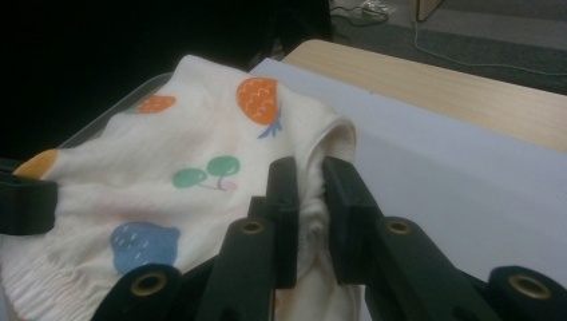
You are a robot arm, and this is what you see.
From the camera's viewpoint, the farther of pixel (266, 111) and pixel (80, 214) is pixel (266, 111).
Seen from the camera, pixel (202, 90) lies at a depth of 16.1cm.
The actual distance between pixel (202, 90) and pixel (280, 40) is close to 143.1cm.
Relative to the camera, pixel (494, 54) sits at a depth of 125.4cm.
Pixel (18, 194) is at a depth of 9.9cm.
